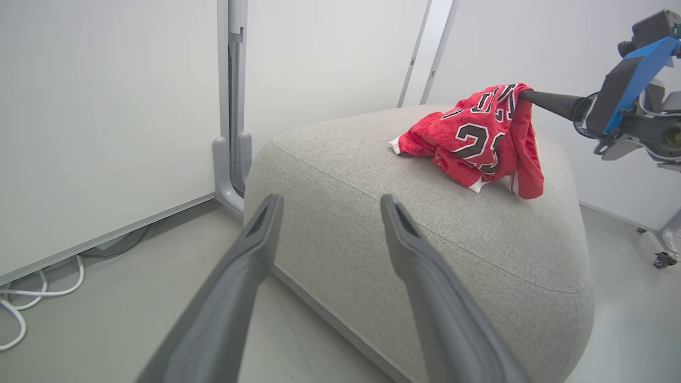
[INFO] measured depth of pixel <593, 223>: 113.2 cm
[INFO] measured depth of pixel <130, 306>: 49.3 cm
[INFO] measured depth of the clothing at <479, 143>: 33.1 cm
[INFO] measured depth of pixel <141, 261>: 58.5 cm
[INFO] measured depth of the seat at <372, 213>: 34.7 cm
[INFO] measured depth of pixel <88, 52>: 39.8 cm
